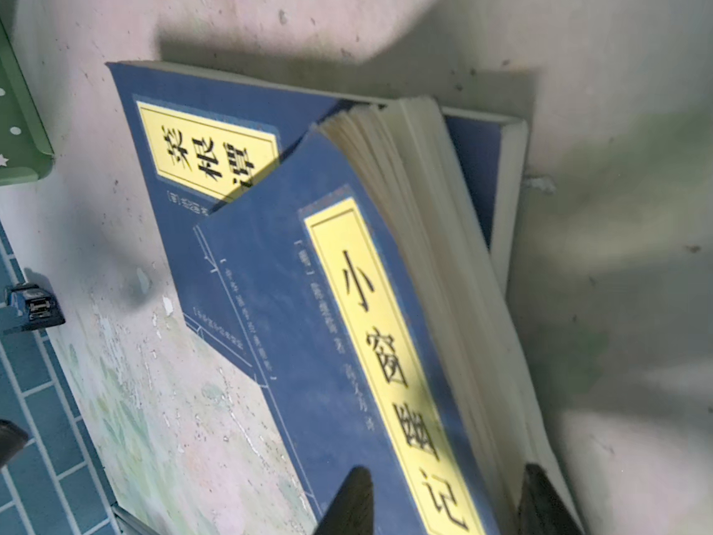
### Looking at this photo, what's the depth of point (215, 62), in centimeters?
About 17.9 centimeters.

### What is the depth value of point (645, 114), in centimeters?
About 7.2 centimeters.

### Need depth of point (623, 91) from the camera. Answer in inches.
About 2.9 inches.

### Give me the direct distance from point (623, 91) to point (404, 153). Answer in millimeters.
About 46 millimeters.

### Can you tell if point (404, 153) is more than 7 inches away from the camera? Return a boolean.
False

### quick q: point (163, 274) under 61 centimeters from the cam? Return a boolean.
True

